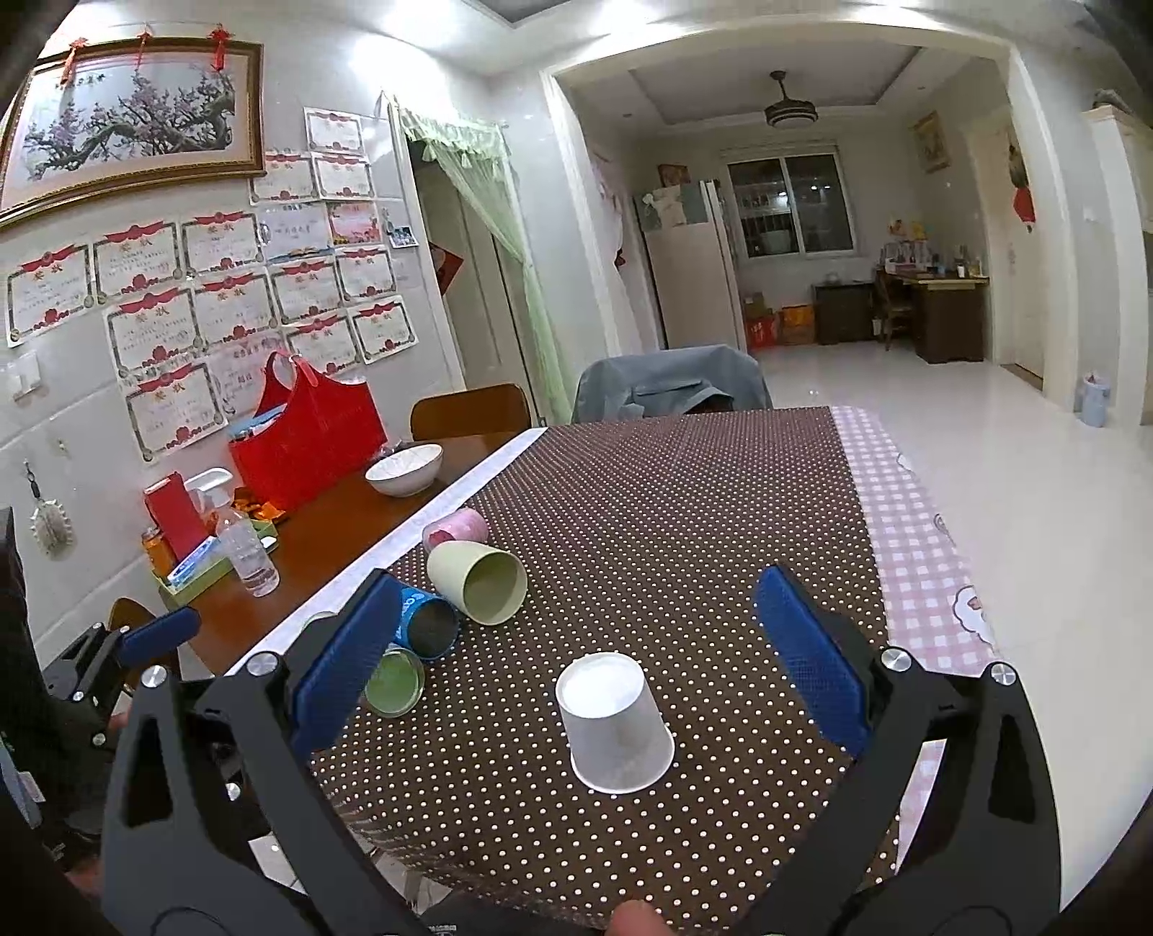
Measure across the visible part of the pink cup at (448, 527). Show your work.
Real size ≈ 8.6 cm
Opposite edges: (422, 531), (487, 523)
Size in the image = √((487 - 422)² + (531 - 523)²) = 65 px
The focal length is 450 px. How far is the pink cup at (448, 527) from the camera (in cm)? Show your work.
Depth = focal length × real size / size in the image = 450 × 8.6 / 65 = 59.5 cm
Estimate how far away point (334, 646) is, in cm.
7.4
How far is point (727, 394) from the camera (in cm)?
102.6
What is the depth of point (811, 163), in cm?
365.6
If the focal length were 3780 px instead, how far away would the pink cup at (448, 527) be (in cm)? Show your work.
Depth = focal length × real size / size in the image = 3780 × 8.6 / 65 = 500.1 cm
